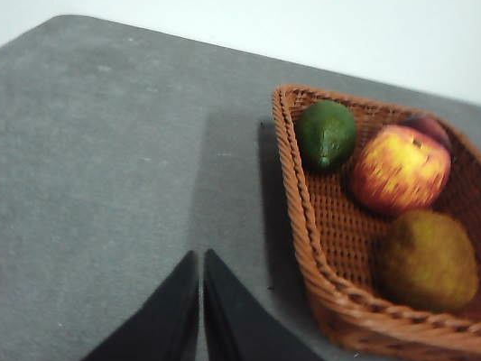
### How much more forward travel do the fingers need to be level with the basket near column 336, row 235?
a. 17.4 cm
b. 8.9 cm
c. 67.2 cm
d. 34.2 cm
a.

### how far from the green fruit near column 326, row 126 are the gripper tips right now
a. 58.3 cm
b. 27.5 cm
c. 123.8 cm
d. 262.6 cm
b.

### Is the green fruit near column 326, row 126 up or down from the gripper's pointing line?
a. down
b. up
a.

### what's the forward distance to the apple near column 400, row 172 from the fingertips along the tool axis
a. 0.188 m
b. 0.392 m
a.

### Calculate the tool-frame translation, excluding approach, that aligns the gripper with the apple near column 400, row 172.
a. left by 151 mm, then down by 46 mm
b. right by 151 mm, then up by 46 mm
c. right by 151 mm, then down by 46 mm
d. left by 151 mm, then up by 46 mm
c.

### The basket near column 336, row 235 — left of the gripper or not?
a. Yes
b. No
b.

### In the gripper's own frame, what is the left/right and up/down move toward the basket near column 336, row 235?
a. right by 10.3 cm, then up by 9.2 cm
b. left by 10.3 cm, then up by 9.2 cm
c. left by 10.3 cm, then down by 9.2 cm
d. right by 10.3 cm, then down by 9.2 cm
d.

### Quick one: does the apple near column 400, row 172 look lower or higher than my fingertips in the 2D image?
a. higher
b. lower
a.

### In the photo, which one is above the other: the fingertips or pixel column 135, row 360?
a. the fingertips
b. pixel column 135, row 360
a.

